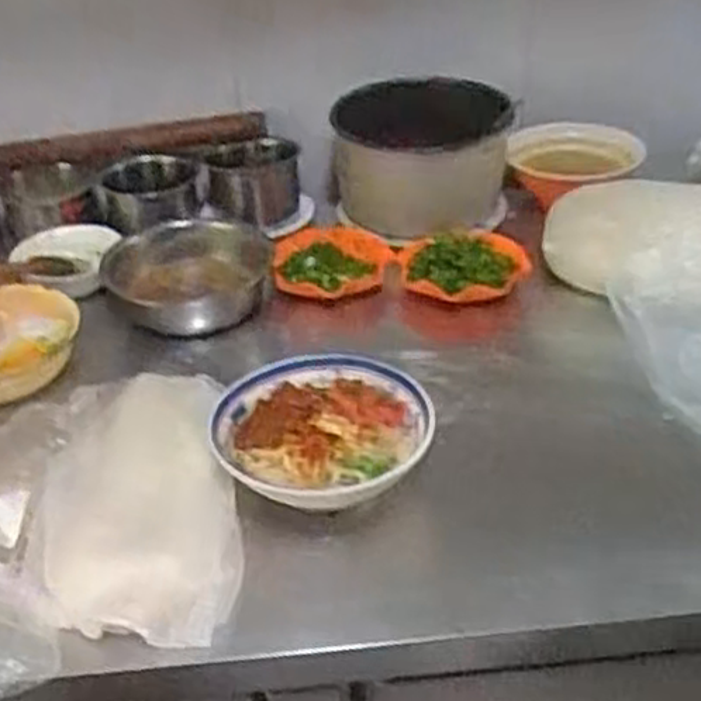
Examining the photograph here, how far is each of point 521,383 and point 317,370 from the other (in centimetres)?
23.1

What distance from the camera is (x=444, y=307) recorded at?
1206 mm

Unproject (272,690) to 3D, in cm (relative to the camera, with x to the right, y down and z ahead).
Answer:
(-6.5, 28.2, 79.4)

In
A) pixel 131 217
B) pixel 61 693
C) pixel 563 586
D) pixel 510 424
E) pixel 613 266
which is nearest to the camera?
pixel 61 693

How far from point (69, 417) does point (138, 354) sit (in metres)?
0.269

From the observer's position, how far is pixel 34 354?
1.058m

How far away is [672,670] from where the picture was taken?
2.771ft

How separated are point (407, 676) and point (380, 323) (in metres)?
0.502

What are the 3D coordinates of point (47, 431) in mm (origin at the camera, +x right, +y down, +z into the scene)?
(-289, 77, 924)

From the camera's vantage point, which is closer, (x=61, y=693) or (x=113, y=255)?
(x=61, y=693)

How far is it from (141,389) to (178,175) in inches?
17.04

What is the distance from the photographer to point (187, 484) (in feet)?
2.864

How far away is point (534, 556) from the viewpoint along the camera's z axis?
889 millimetres

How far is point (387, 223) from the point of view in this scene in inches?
53.51

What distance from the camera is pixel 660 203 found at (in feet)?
3.953

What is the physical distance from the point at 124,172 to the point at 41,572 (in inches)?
27.22

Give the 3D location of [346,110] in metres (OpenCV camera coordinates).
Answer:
(-0.006, -0.295, 1.262)

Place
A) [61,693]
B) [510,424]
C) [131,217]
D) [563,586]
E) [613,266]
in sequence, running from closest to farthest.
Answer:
[61,693] < [563,586] < [510,424] < [613,266] < [131,217]

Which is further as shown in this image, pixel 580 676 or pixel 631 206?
pixel 631 206

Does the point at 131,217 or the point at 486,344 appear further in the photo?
the point at 131,217

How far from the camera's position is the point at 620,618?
802 mm

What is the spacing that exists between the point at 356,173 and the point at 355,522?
0.556 metres

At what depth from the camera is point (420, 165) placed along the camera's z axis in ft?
4.151
